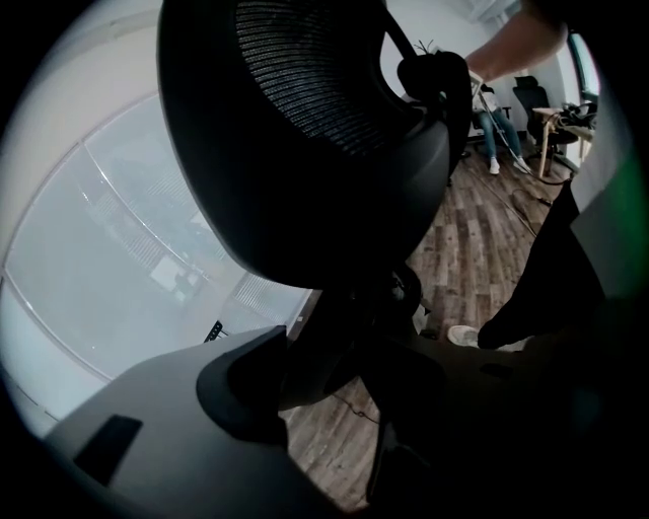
Q1. How much more distant from the viewpoint is pixel (437, 229) than pixel (197, 267)? No need to be exact. Spell it out.
A1. Thirty-four centimetres.

Q2. Of pixel (289, 313) and pixel (445, 248), which has the smaller depth?
A2. Pixel (445, 248).

Q3. What's the z-distance of pixel (211, 234) from the camera? No need to be exact. Spell it out.
A3. Ninety-five centimetres.

Q4. What distance is pixel (187, 243) from the camera at? No need to be exact. Spell it out.
A4. Eighty-three centimetres.

Q5. What depth does the camera see pixel (235, 278) at? No need to be exact. Spell it out.
A5. One hundred two centimetres.

